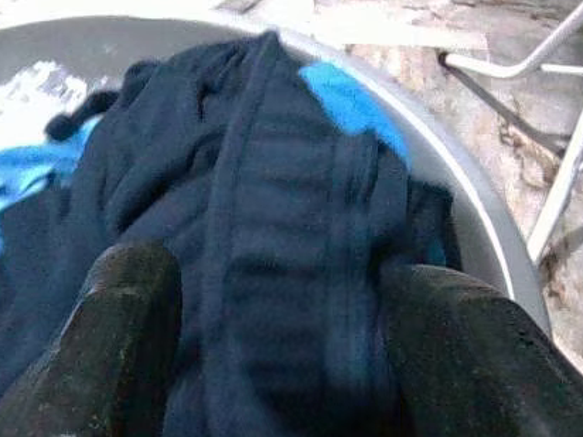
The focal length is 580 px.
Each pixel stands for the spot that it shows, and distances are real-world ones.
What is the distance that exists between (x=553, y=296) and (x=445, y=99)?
41.6 cm

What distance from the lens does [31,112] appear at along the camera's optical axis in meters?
0.265

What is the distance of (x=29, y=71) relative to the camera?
28.1cm

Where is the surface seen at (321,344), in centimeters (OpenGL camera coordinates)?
(0.8, -3.4, -15.6)

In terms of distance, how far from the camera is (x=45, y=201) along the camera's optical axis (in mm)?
211

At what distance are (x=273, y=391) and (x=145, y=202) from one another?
83 mm

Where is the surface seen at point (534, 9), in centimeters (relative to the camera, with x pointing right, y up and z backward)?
(51.8, 44.8, -129.5)

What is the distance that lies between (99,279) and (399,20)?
1.265 metres

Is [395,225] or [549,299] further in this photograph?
[549,299]

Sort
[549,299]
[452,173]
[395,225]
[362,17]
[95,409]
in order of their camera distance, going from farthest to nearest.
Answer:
[362,17] → [549,299] → [452,173] → [395,225] → [95,409]

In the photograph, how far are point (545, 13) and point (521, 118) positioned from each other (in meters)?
0.344

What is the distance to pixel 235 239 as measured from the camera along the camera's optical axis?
0.544 ft

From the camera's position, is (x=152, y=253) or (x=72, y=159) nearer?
(x=152, y=253)

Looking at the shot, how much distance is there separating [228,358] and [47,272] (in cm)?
7.9

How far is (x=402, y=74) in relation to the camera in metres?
1.143

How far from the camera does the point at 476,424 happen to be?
68mm

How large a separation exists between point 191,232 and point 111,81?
0.454 feet

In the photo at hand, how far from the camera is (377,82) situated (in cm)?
24.6

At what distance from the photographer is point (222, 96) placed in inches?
9.08

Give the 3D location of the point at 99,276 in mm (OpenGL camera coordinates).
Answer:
(-28, -9, -82)

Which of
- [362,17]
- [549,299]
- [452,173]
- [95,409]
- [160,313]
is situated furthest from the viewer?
[362,17]

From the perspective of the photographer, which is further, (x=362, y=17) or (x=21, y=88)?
(x=362, y=17)

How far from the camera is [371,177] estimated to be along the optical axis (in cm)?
18.0
